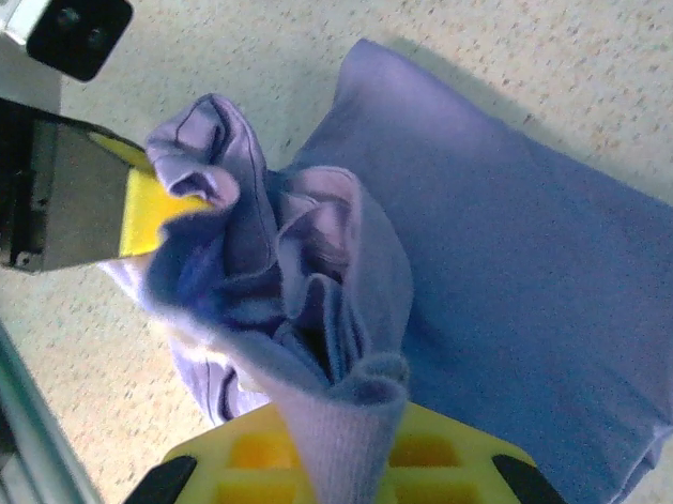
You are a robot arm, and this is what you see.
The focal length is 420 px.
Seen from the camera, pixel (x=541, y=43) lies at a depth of 242mm.
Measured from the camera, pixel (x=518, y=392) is 198mm away.
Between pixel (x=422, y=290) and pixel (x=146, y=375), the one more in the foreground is pixel (x=422, y=290).
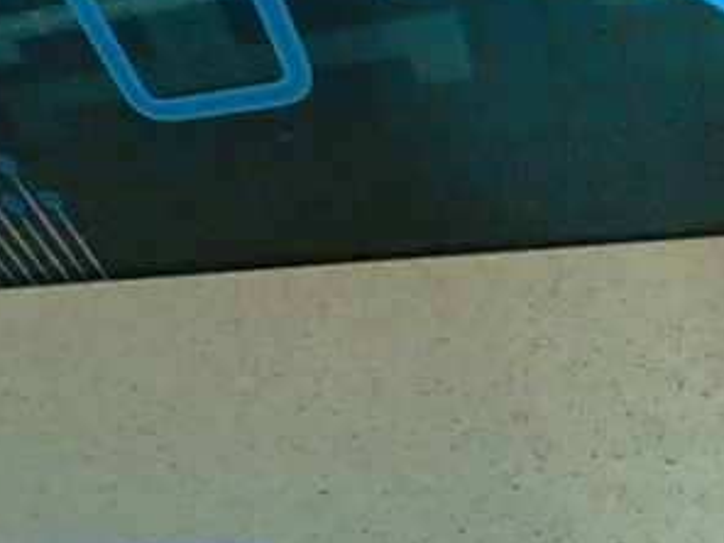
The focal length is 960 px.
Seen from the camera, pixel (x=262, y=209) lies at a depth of 672mm.
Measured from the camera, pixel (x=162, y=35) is 575mm away.
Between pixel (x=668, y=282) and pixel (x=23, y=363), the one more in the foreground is pixel (x=668, y=282).
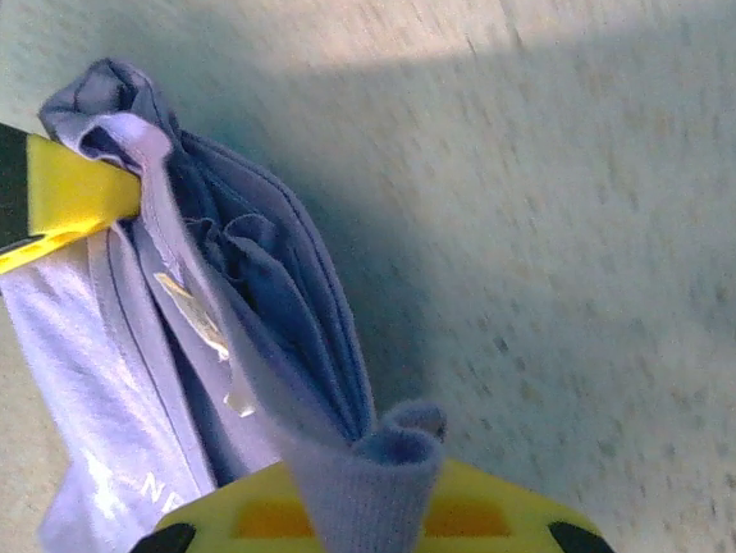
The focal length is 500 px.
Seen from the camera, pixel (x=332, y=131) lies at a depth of 196mm.
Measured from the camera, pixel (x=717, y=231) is 123mm away.
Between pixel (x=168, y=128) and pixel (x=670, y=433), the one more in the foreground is pixel (x=670, y=433).
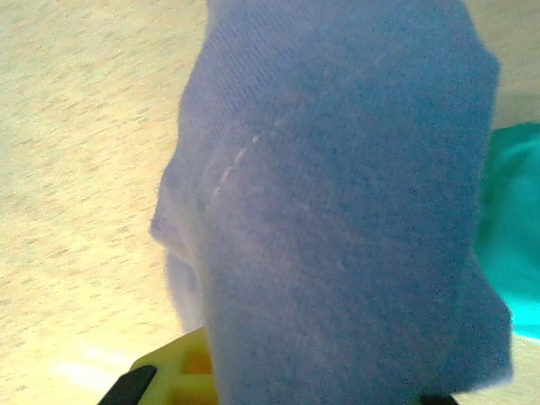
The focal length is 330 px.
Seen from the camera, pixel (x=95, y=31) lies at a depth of 296mm.
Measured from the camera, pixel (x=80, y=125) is 291mm away.
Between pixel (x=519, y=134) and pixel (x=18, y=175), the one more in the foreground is pixel (x=519, y=134).
